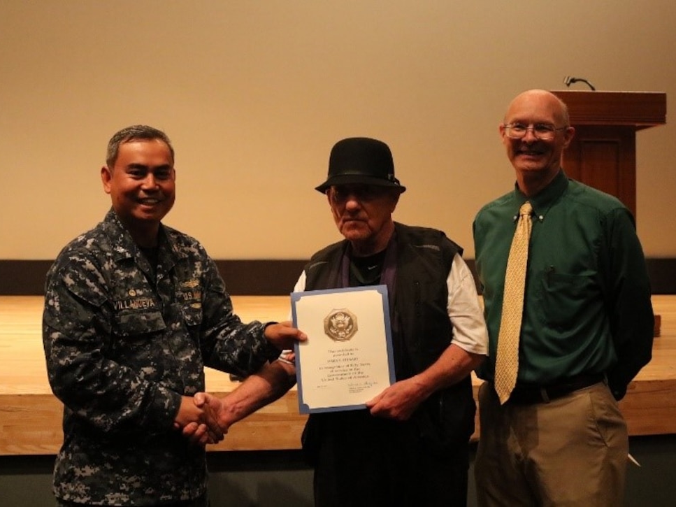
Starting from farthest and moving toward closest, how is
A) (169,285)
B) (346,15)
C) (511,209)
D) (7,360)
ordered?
(346,15), (7,360), (511,209), (169,285)

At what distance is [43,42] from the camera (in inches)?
216

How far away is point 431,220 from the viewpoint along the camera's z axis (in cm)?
566

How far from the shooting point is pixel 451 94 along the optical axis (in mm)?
5601

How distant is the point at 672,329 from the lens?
13.5ft

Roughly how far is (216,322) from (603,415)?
99 cm

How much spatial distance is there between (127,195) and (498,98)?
13.8 feet

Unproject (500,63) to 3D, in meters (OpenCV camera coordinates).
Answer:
(1.09, -1.28, 5.58)

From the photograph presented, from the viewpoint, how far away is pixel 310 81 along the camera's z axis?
554 cm

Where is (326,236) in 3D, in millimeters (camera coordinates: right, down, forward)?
(-76, -119, 5664)

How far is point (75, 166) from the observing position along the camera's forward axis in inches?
219

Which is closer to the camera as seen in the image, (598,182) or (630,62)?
(598,182)

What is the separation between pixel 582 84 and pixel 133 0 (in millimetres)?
3038

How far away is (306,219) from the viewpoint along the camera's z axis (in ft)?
18.5

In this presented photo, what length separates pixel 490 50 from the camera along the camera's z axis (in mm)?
5573

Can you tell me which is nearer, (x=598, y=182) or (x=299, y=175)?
(x=598, y=182)

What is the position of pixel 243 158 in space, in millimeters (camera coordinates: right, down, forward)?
(-636, -640, 5598)

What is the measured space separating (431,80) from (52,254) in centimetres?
282

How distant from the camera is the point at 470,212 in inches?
224

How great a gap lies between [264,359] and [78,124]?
4.04m

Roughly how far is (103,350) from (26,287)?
4207 millimetres

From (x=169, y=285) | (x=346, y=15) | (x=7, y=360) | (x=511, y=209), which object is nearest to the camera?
(x=169, y=285)

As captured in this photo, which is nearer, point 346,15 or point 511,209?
point 511,209
